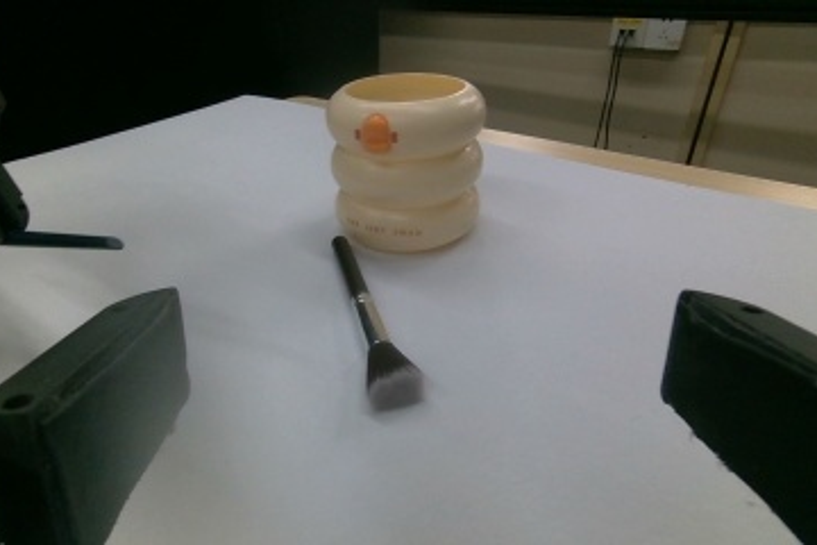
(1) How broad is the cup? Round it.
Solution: 10cm.
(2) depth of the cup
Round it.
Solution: 29cm.
